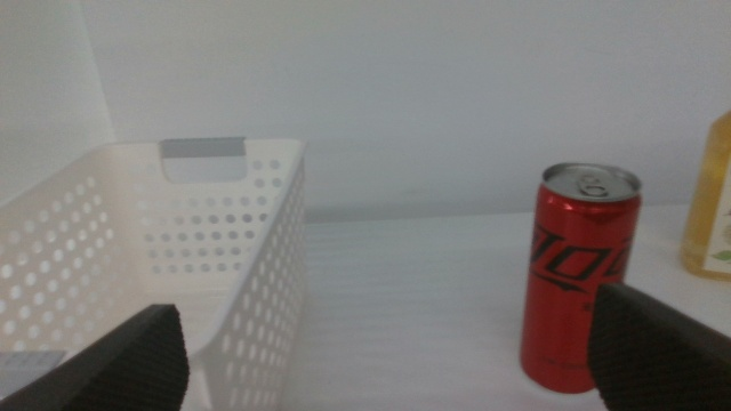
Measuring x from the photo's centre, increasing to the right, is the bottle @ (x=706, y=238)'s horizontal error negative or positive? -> positive
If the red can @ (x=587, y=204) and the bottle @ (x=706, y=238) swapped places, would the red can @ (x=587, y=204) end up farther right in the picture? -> yes
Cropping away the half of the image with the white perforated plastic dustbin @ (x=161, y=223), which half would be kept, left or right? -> right
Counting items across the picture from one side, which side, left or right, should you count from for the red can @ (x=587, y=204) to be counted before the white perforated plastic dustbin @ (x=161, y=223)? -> right
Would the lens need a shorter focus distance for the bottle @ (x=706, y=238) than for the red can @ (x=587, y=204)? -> no
